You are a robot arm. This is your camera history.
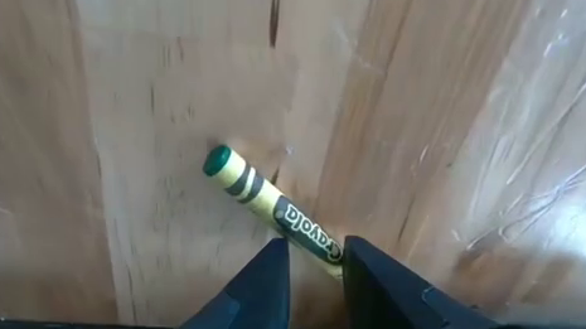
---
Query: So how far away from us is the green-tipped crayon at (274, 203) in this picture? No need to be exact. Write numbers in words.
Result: ten centimetres
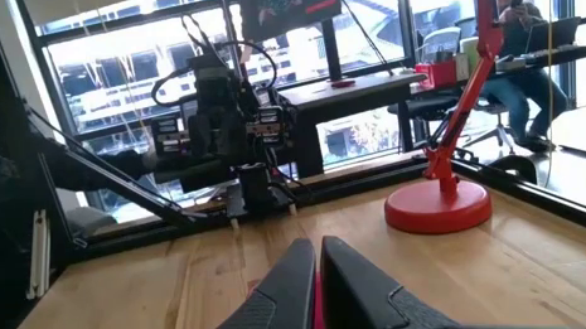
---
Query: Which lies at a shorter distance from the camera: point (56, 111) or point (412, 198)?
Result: point (412, 198)
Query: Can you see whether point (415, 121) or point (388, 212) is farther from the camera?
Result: point (415, 121)
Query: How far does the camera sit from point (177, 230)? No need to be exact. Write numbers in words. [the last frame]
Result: seventy-two centimetres
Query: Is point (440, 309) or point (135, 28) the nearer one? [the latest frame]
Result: point (440, 309)
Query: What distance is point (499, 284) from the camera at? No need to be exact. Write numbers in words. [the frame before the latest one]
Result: thirteen centimetres
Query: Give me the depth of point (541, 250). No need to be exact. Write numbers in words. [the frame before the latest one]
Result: twelve centimetres
